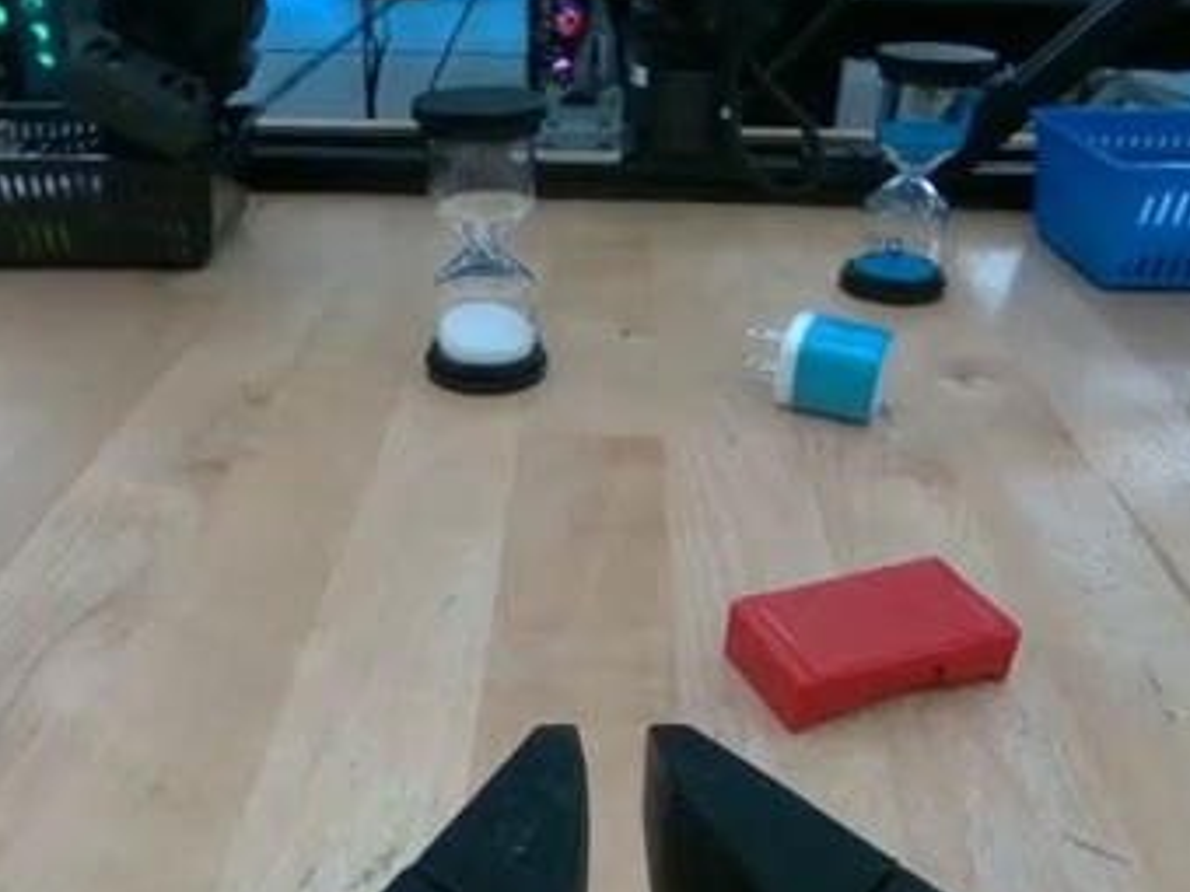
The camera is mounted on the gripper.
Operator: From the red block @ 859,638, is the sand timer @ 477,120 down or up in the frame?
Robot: Up
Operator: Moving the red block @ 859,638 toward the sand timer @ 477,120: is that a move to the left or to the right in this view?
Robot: Left
